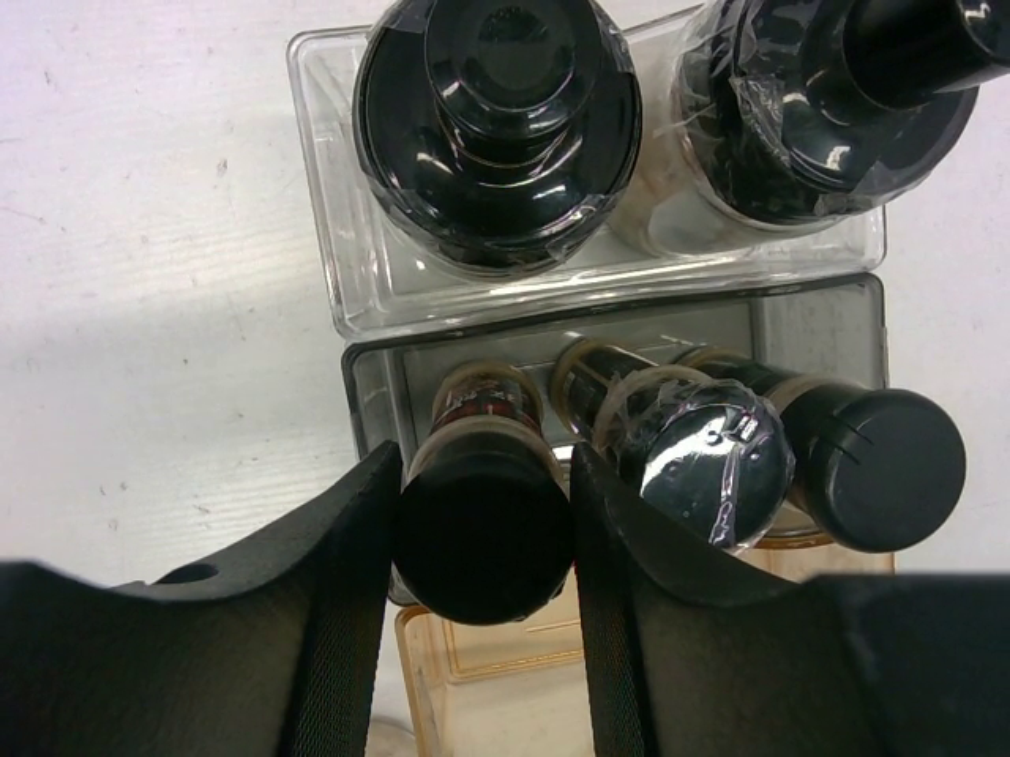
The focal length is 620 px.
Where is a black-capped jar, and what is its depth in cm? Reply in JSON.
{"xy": [499, 106], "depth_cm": 8.7}
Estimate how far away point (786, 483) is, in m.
0.14
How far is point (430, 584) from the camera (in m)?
0.12
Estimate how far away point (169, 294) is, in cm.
22.2
